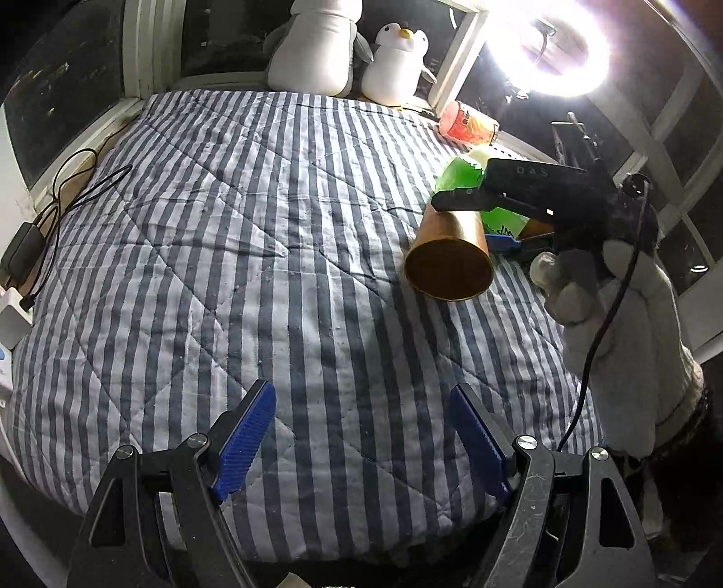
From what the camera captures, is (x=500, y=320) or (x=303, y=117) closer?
(x=500, y=320)

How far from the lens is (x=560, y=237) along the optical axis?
155 mm

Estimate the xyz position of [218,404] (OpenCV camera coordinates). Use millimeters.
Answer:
(-94, 63, 156)

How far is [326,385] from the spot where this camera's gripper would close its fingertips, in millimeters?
60

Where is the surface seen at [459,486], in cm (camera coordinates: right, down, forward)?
(7.3, 13.6, 17.1)

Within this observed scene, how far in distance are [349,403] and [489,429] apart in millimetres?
113

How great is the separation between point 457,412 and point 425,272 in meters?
0.152

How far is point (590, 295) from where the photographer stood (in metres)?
0.137

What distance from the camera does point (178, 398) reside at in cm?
15.0

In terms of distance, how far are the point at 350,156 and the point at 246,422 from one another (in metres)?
0.344

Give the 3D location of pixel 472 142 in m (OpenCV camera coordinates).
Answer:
(0.212, -0.321, 0.439)

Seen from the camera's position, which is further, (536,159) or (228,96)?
(536,159)

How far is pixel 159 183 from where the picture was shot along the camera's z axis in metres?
0.229

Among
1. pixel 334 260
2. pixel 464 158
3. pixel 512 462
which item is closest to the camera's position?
pixel 512 462

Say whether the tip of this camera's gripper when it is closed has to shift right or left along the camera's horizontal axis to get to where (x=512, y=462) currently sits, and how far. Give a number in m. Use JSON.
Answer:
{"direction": "right", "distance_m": 0.046}

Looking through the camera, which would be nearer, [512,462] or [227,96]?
[512,462]

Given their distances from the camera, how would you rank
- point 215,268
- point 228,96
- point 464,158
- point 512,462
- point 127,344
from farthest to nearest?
point 228,96, point 464,158, point 215,268, point 127,344, point 512,462

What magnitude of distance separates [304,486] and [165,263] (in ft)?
0.670

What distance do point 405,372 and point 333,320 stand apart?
67 millimetres

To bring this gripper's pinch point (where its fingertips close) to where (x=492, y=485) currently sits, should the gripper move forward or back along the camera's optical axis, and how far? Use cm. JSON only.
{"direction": "back", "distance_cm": 6.3}

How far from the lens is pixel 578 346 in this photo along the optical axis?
0.475 ft

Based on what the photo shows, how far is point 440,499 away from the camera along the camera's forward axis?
0.536 feet

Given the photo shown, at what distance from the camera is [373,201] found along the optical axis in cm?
29.3

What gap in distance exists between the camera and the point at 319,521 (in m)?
0.139

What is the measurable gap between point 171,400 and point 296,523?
0.115 meters

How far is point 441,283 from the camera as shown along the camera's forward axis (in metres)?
0.237

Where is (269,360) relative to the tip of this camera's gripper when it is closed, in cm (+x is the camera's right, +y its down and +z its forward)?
(-6.4, 0.1, 5.0)
